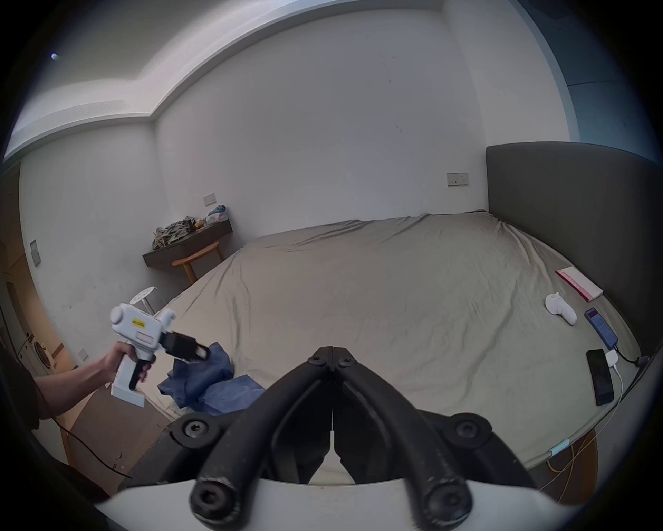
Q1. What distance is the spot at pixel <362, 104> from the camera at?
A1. 107.6 cm

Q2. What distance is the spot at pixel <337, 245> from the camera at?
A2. 108.9 cm

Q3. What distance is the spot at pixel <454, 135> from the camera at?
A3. 101.7 cm

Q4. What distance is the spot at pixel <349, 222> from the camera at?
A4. 146.7 cm

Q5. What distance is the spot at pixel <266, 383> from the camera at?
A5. 37.7 cm

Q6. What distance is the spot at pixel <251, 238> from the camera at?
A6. 177.9 cm

